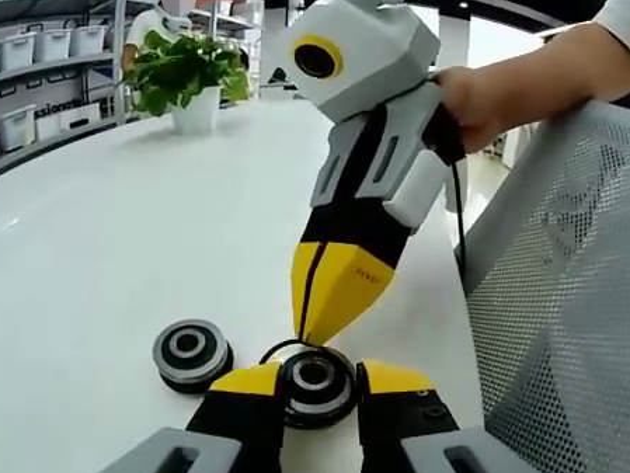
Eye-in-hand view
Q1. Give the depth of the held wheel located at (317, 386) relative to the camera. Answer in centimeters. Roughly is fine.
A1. 12

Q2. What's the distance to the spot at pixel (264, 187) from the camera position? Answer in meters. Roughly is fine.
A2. 0.38

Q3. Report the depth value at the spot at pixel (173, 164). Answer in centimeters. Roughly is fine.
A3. 48

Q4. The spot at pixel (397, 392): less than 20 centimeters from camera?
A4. yes

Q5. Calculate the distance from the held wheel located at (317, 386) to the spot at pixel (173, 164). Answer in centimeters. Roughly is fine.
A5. 48

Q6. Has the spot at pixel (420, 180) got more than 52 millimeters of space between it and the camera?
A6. yes

